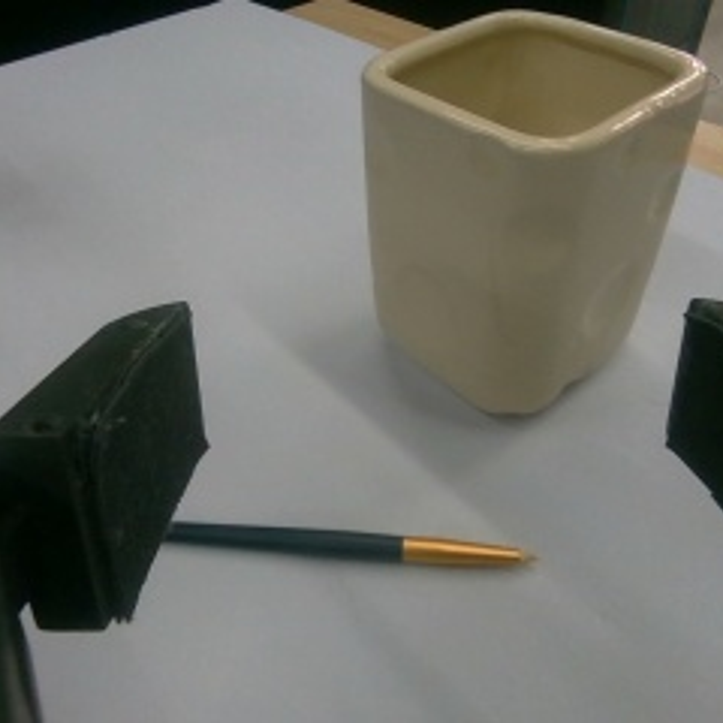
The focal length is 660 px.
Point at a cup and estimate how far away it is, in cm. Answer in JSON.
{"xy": [522, 206], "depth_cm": 16.8}
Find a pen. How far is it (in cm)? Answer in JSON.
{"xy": [347, 543], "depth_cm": 19.8}
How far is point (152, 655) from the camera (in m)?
0.180
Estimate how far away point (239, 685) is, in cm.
17.4
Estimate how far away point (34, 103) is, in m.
0.426
